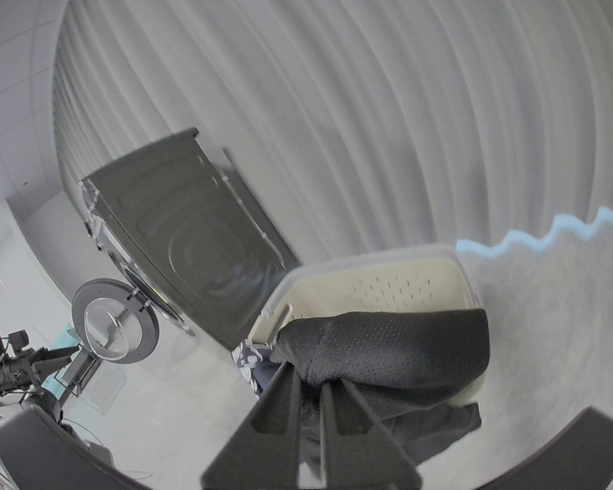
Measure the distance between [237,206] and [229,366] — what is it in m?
0.702

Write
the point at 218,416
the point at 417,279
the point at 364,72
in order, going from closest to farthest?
the point at 417,279 < the point at 364,72 < the point at 218,416

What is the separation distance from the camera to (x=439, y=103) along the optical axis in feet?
1.400

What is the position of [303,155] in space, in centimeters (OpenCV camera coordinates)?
(-0.9, -31.6, 68.2)

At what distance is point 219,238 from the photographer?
0.598 meters

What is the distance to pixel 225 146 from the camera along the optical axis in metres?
0.721

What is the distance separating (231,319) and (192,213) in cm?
33.8

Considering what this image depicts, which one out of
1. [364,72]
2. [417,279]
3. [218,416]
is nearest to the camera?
[417,279]

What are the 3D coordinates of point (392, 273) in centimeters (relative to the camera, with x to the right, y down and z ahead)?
(16.7, 5.4, 37.1)

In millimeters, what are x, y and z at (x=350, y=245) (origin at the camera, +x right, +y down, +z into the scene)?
(191, 0, 862)

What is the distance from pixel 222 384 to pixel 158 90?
1.318 meters

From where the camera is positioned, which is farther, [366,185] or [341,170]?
[341,170]

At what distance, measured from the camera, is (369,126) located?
550 mm

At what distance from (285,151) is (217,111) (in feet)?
1.104

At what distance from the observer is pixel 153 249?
433 mm

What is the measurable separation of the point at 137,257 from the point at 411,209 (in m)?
0.824

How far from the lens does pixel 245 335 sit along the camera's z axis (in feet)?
1.974

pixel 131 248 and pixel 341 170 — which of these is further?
pixel 341 170

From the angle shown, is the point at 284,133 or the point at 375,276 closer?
the point at 375,276

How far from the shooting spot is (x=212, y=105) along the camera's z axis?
0.648m

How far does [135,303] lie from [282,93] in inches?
40.42

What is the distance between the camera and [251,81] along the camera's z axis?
21.39 inches

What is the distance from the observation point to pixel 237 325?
1.929 feet
